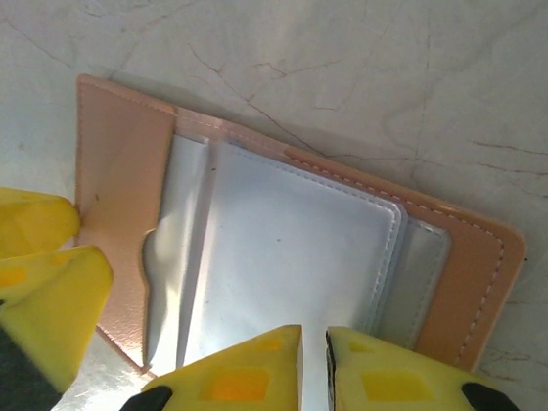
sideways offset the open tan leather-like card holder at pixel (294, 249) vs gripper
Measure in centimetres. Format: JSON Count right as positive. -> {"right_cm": -0.6}
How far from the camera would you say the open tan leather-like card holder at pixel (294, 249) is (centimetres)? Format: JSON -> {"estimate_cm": 11.1}
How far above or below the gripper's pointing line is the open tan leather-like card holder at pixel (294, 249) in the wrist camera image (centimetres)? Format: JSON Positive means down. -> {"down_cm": -1.1}
